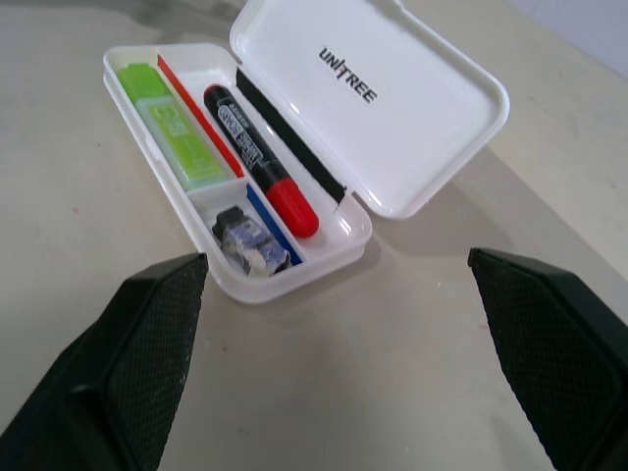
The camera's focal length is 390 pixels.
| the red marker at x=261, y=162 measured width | 0.7 inches |
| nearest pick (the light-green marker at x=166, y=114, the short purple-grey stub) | the short purple-grey stub |
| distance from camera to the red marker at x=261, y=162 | 8.5 inches |
